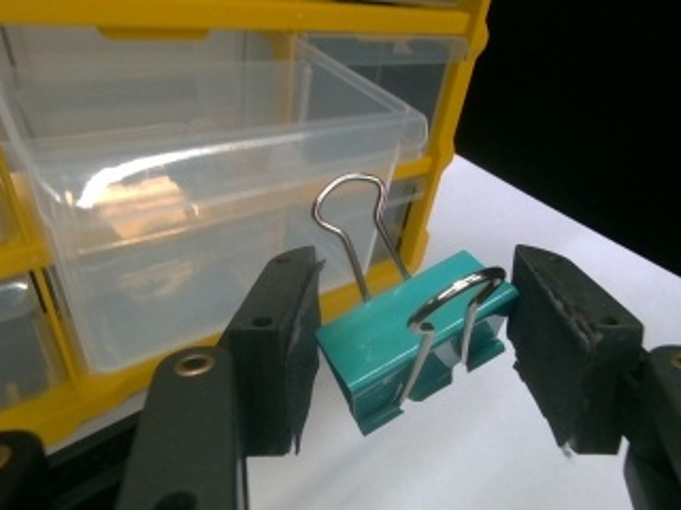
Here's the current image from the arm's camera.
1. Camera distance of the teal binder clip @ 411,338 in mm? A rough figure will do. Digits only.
83
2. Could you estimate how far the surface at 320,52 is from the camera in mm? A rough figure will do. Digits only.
205
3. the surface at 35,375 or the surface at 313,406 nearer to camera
surface at 35,375
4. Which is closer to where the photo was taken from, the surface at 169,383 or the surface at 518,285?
surface at 169,383
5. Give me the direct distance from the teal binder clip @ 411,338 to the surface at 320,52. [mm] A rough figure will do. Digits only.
163
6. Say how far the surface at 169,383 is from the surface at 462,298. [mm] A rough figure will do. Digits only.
54
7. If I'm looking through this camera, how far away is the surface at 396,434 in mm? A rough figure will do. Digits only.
280
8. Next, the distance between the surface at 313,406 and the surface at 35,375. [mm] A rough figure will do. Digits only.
149
